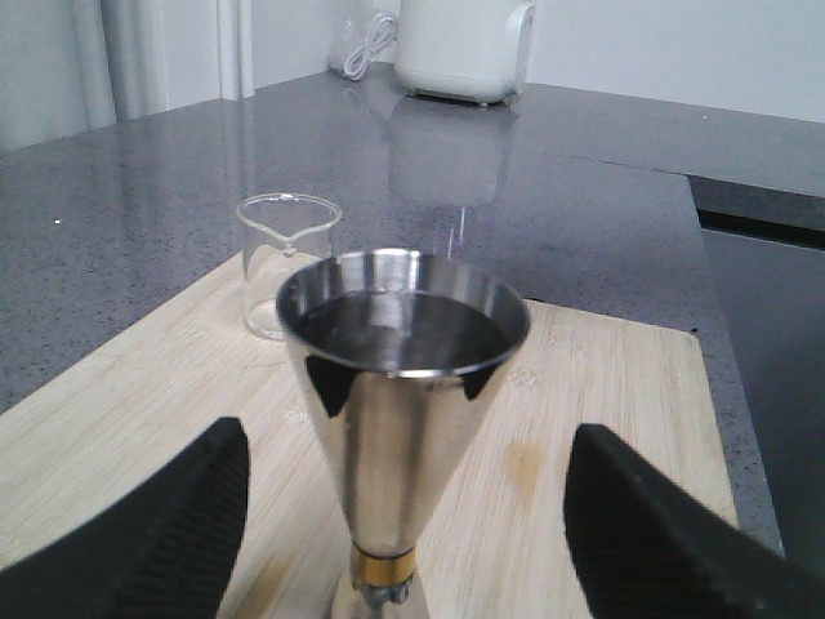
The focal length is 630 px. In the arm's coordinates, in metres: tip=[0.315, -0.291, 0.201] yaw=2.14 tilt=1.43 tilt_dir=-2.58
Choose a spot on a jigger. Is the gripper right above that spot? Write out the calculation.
Jigger: pixel (402, 338)
Spot straight below the gripper: (411, 464)
Gap right in the picture ≈ -0.002 m
Gap up in the picture ≈ 0.026 m
Picture right, in the arm's axes = (cos(yaw), sin(yaw)) = (cos(2.14), sin(2.14)) = (-0.539, 0.842)
Picture up, in the arm's axes = (-sin(yaw), cos(yaw)) = (-0.842, -0.539)
Move = gap right * picture right + gap up * picture up = -0.002 * (-0.539, 0.842) + 0.026 * (-0.842, -0.539) = (-0.021, -0.016) m
New position = tip + move = (0.315, -0.291) + (-0.021, -0.016) = (0.294, -0.307) m
Distance to move = sqrt((-0.021)^2 + (-0.016)^2) = 0.026 m
Lined up (within 0.02 m)? 0.026 >= 0.02, so no
